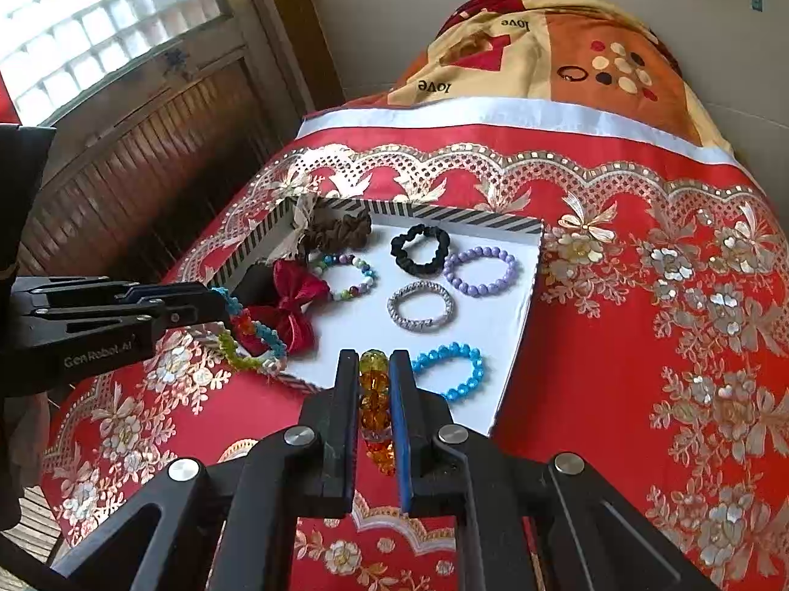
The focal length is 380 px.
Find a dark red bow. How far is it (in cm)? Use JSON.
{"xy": [296, 287], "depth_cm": 37.3}
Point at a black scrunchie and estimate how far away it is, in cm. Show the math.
Pixel: (430, 268)
Opposite edges: (391, 250), (448, 250)
Span in pixels = 448 − 391 = 57 px
Actual span ≈ 6.0 cm
Depth = focal length × actual span / span in pixels = 380 × 6.0 / 57 = 40.0 cm
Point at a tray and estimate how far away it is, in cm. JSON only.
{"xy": [491, 325], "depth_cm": 30.9}
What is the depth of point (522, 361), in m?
0.28
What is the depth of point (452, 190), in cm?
44.8
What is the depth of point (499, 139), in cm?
43.8
